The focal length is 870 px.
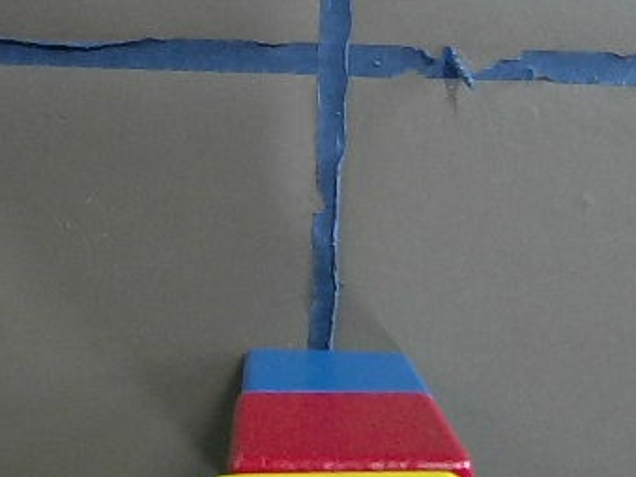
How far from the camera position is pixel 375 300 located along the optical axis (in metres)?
0.273

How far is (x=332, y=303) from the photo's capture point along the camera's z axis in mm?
273

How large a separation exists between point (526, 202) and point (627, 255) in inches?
1.41

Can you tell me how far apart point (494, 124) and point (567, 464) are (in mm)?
110

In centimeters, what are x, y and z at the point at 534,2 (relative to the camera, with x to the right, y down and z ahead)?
(6.6, -7.2, 26.7)

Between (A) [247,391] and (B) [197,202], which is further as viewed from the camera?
(B) [197,202]

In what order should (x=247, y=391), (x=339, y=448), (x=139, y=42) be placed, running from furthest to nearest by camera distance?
(x=139, y=42) > (x=247, y=391) > (x=339, y=448)

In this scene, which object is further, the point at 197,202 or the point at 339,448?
the point at 197,202

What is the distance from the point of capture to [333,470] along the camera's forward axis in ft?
0.585

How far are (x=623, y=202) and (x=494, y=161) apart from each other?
4.2cm

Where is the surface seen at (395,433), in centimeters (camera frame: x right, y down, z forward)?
(1.7, 4.3, 19.8)

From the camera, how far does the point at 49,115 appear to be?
262 mm

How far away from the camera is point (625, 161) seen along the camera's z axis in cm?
27.3

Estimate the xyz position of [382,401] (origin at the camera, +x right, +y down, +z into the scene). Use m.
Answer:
(0.016, 0.041, 0.221)

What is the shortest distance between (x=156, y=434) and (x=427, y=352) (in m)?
0.089

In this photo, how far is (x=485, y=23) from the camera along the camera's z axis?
26.6 cm

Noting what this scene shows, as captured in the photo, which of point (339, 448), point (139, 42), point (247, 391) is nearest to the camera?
point (339, 448)

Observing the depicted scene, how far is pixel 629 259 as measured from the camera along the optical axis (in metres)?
0.277

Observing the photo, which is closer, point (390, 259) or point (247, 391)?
point (247, 391)

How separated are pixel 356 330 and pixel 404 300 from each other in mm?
18

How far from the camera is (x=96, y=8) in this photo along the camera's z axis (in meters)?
0.259

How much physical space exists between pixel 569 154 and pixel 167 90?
126 mm

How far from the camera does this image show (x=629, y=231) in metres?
0.276
